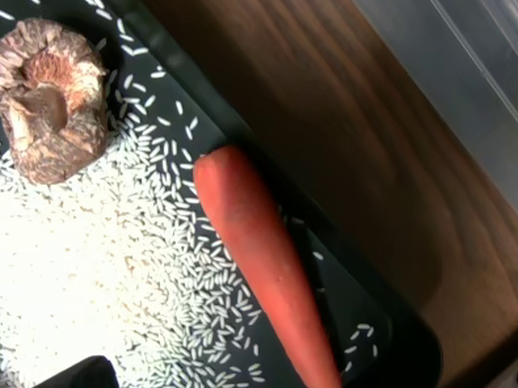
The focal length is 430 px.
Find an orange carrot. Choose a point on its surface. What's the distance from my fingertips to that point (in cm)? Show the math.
Where the fingertips would meet: at (315, 376), depth: about 9.5 cm
Orange carrot: at (235, 199), depth: about 18.2 cm
Forward = object depth - fingertip depth = 18.2 - 9.5 = 8.7 cm
Right of the fingertips: about -3.5 cm
Down from the fingertips: about -4.5 cm
Straight-line distance = sqrt(forward^2 + right^2 + down^2) = sqrt(8.7^2 + (-3.5)^2 + (-4.5)^2) = 10.4 cm
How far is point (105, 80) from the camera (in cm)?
18.7
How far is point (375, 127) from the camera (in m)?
0.217
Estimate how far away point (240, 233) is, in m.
0.186
